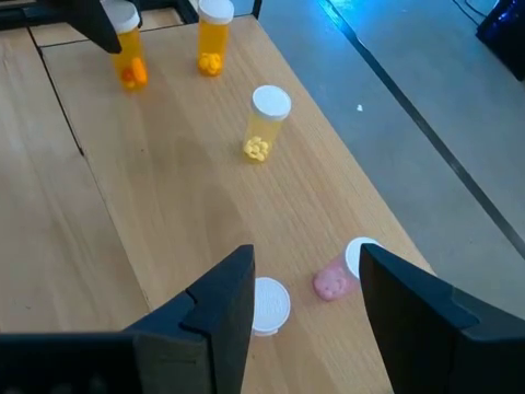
If the pink bottle at x=329, y=284 rolls and bumps the yellow bottle at x=218, y=15, does the yellow bottle at x=218, y=15 get pushed left or right as the camera sees it?
Answer: Left
Starting at the yellow bottle at x=218, y=15 in the picture, which direction, left or right, leads horizontally to the pink bottle at x=329, y=284?
Answer: Right
If the items were numbered upward starting from the bottom of the picture, which of the pink bottle at x=329, y=284 or the yellow bottle at x=218, y=15 gets the larger number?
Answer: The yellow bottle
If a banner gradually covered the image from the bottom up, which of the yellow bottle at x=218, y=15 or the white cap at x=273, y=304 would be hidden first?
Answer: The white cap
Flicking between left and right images of a stereo camera here, which would appear to jump less: the white cap at x=273, y=304 or the yellow bottle at x=218, y=15?
Answer: The yellow bottle
